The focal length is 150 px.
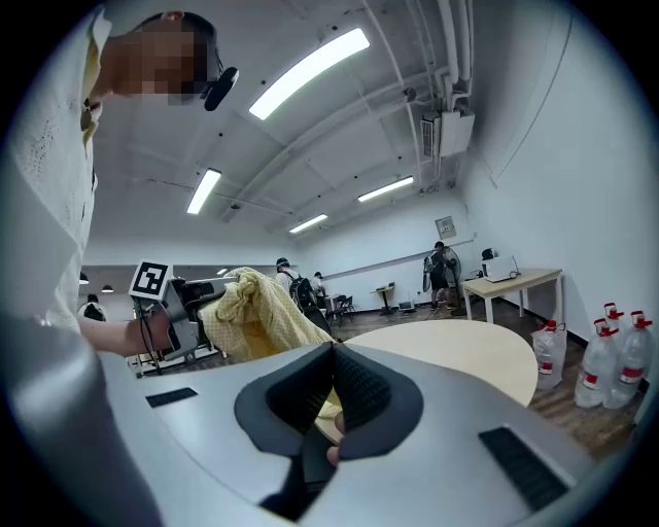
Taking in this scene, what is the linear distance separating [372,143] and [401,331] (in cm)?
374.0

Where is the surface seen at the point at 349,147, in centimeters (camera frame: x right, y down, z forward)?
(45.5, -269.3, 291.9)

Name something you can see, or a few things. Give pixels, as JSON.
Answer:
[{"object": "cloth", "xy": [252, 304]}]

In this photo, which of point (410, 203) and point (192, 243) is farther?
point (410, 203)

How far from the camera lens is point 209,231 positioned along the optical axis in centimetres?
406.4

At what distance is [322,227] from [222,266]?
3839mm

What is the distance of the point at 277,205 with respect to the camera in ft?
15.279

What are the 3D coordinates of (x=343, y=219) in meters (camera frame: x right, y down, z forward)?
(0.561, -1.915, 5.919)

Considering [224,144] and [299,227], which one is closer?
[224,144]

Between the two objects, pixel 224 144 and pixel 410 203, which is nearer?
pixel 224 144

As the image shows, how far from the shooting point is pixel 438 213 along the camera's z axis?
439.8 cm

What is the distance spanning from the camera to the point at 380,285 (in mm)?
5534

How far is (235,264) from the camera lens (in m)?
4.640

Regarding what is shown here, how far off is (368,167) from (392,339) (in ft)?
13.623

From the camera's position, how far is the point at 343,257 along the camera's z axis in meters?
6.183

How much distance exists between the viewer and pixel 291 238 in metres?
7.137

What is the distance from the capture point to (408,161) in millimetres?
3372

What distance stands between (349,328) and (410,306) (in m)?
2.229
